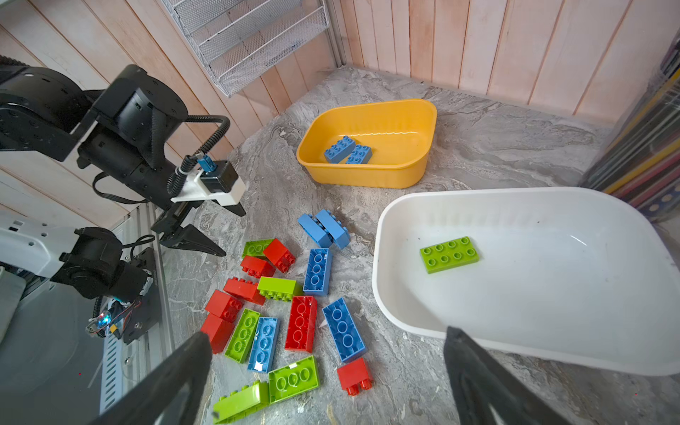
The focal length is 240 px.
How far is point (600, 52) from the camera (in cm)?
34.0
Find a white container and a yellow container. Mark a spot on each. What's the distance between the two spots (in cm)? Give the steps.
White container: at (552, 294), depth ≈ 25.8 cm
Yellow container: at (387, 121), depth ≈ 47.9 cm
Difference in the image plane ≈ 28.0 cm
Depth difference = 47.9 - 25.8 = 22.1 cm
Straight-line distance = sqrt(difference in the image plane^2 + depth difference^2) = sqrt(28.0^2 + 22.1^2) = 35.7 cm
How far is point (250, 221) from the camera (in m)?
0.498
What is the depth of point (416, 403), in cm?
24.9
